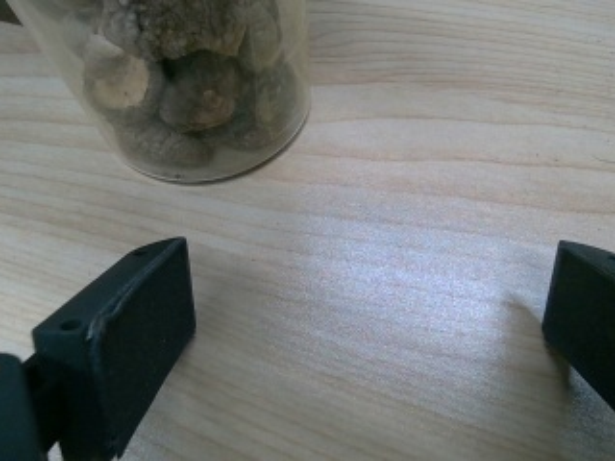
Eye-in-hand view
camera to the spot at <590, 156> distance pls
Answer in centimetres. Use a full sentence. In camera coordinates, the spot at <590, 156> has a depth of 12.1 cm.
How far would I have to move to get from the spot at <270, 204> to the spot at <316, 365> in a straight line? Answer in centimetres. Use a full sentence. The segment joining the spot at <270, 204> and the spot at <316, 365> has a length of 4.6 cm.
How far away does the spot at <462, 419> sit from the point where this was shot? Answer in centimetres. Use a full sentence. Looking through the camera, the spot at <462, 419> is about 8.9 cm away.
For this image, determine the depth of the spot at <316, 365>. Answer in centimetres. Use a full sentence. The camera sees the spot at <316, 365> at a depth of 9.6 cm.
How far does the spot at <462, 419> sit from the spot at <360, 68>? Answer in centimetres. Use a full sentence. The spot at <360, 68> and the spot at <462, 419> sit about 11.2 cm from each other.
